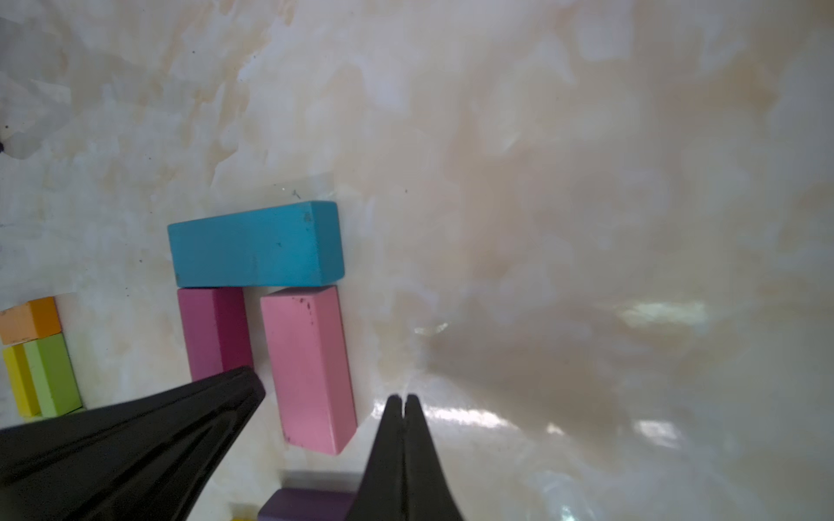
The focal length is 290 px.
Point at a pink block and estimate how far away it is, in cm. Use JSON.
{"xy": [302, 315], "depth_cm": 10.9}
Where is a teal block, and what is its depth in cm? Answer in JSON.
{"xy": [270, 246], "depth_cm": 11.3}
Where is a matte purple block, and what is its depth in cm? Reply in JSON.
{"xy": [293, 503], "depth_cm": 13.6}
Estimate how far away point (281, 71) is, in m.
0.12
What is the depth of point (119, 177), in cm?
17.8
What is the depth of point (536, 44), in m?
0.08
